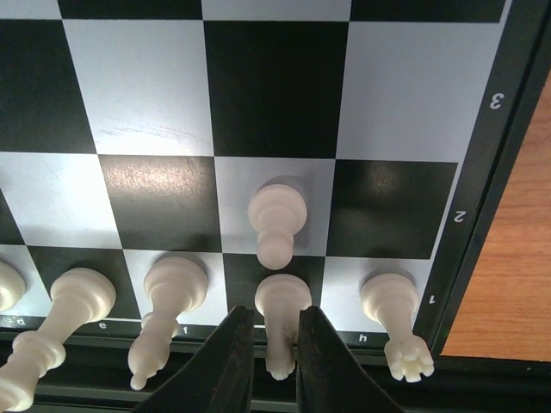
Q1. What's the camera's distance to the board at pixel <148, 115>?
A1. Along the camera's viewing axis, the board at pixel <148, 115> is 0.083 m out.

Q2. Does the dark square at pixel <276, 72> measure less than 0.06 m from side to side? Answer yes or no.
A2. Yes

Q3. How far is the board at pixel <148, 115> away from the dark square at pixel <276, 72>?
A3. The board at pixel <148, 115> and the dark square at pixel <276, 72> are 0.033 m apart.

